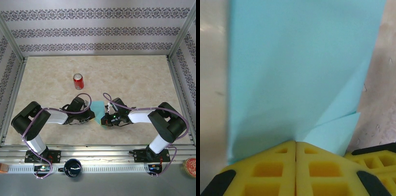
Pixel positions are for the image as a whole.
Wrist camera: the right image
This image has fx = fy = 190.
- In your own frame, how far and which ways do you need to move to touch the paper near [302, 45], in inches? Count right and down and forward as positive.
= [+0.1, -2.0, +0.3]
